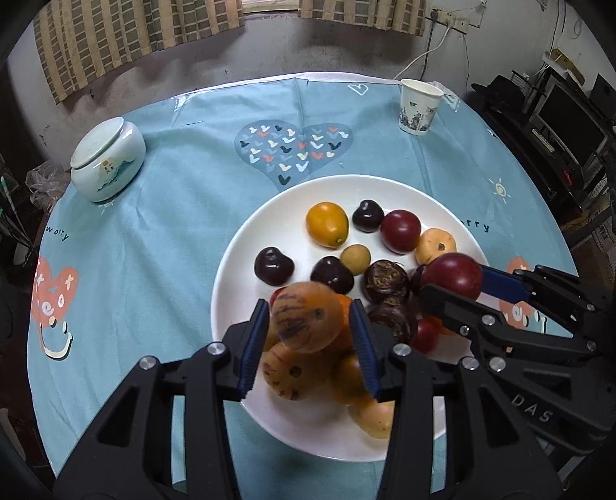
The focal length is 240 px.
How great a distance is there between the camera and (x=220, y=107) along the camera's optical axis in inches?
13.92

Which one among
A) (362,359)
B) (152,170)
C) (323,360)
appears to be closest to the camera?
(362,359)

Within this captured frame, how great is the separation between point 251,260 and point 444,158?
0.31 meters

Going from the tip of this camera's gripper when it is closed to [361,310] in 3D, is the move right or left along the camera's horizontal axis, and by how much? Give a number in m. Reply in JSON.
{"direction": "right", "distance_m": 0.025}

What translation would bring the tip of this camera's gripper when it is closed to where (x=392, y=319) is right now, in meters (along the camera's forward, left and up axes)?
(0.020, -0.058, -0.017)

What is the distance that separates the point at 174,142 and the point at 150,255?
20.1 centimetres

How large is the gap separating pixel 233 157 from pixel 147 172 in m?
0.14

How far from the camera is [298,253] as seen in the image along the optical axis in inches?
8.53

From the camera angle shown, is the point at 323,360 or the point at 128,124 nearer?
the point at 323,360

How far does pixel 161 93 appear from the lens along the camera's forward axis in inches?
27.30

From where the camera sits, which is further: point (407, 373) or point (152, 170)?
point (152, 170)

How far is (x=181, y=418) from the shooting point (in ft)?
0.46

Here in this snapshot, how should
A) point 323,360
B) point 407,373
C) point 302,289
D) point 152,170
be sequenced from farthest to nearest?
point 152,170, point 323,360, point 302,289, point 407,373

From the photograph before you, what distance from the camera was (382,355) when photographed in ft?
0.25

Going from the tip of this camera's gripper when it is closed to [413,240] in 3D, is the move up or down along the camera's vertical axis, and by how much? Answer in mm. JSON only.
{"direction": "up", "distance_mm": 38}

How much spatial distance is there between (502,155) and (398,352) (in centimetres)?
45.5

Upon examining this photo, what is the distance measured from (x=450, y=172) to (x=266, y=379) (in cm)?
34.1

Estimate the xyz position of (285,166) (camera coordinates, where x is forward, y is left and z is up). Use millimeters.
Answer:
(282, 28, 97)

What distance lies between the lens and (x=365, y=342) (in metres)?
0.09

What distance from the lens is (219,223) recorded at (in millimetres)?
239

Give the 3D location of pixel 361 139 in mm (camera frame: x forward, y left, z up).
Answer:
(312, -77, 151)

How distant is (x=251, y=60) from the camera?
2.281 ft

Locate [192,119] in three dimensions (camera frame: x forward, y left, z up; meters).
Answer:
(0.338, 0.203, 0.220)

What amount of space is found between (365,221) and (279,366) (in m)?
0.15

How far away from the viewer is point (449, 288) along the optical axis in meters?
0.12

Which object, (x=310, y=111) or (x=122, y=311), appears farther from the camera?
(x=310, y=111)

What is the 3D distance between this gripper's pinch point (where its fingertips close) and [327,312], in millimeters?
22
